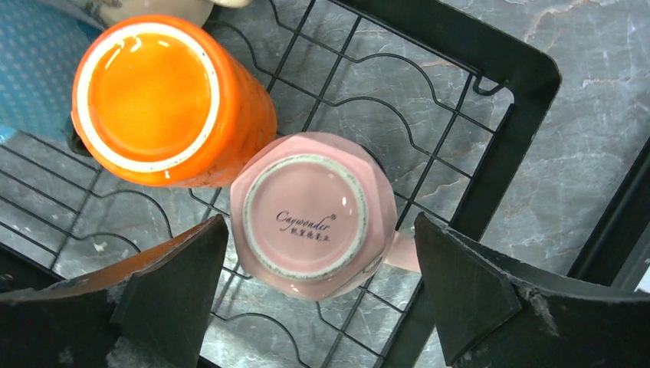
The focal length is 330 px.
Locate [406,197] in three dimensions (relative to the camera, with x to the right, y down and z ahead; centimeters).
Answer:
(6.4, 0.9, 25.5)

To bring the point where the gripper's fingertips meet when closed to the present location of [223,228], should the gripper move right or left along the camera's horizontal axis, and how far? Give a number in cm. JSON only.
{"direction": "left", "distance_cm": 4.2}

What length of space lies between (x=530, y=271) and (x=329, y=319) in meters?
0.199

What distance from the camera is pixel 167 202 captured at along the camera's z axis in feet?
0.864

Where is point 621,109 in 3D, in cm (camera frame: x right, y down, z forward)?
(22.5, -5.7, 24.8)

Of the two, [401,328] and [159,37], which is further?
[401,328]

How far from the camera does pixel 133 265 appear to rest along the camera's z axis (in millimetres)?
89

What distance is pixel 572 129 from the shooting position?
0.821ft

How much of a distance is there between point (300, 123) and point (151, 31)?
0.126 meters

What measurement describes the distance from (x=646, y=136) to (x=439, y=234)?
0.807 ft

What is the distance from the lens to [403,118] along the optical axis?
0.795ft

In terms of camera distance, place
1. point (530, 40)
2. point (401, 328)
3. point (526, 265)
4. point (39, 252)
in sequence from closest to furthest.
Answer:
point (526, 265), point (401, 328), point (530, 40), point (39, 252)

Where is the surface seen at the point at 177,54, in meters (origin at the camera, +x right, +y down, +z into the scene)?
(-0.068, -0.061, 0.153)

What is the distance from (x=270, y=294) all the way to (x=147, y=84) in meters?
0.175

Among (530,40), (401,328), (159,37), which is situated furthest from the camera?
(530,40)

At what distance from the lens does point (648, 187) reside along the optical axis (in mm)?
229

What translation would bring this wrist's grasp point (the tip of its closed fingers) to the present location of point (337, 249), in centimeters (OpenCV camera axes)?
(0.7, 0.7, -2.6)

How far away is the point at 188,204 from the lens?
0.859 feet

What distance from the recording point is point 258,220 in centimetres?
12.8

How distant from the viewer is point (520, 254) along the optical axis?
0.828 feet

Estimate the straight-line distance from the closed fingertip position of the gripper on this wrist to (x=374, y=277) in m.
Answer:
0.129

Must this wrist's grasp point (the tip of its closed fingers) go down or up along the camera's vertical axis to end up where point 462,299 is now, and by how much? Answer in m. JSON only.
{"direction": "down", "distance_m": 0.017}

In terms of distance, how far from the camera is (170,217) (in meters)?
0.264

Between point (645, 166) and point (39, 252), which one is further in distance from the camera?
point (39, 252)

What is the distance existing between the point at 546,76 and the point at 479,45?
43 mm

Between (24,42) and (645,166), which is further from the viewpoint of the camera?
(645,166)

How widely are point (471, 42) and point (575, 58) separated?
10.9 centimetres
